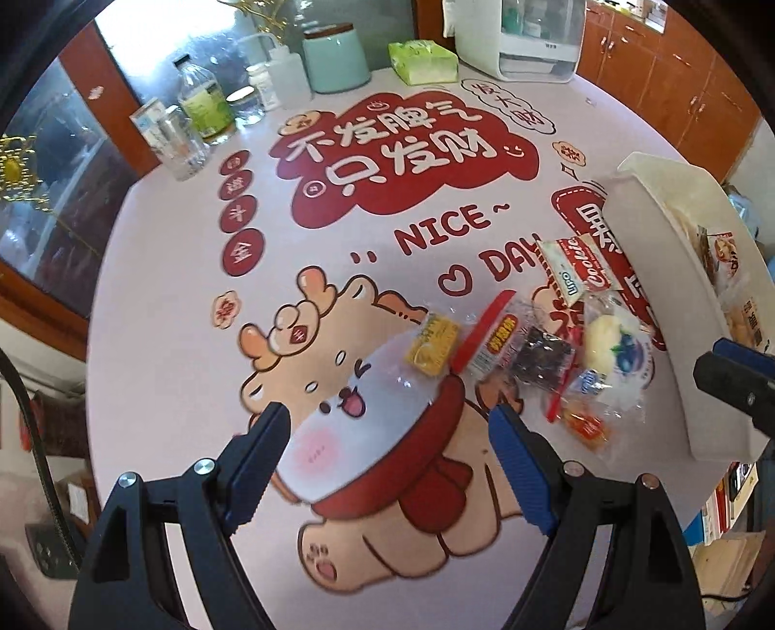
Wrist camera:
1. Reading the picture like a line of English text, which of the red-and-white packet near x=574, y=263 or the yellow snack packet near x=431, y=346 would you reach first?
the yellow snack packet
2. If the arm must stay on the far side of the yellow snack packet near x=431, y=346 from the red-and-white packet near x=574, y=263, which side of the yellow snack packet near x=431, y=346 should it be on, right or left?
left
